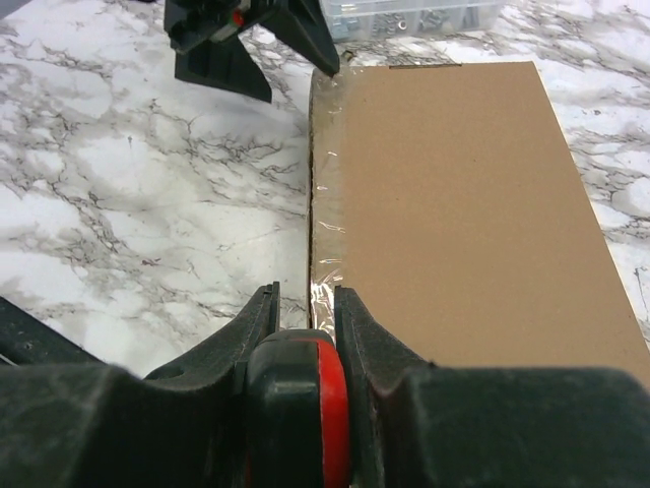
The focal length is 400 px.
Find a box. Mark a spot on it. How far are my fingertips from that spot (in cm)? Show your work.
Where the fingertips would meet: at (312, 299), depth ≈ 14.9 cm
Box: at (452, 214), depth ≈ 26.6 cm
Ahead = object depth - fingertip depth = 26.6 - 14.9 = 11.7 cm
Right of the fingertips ≈ 8.9 cm
Down from the fingertips ≈ -4.1 cm
Straight-line distance = √(ahead² + right² + down²) = √(11.7² + 8.9² + (-4.1)²) = 15.3 cm
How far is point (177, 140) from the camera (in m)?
0.371
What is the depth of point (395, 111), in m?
0.307
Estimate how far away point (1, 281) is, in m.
0.302
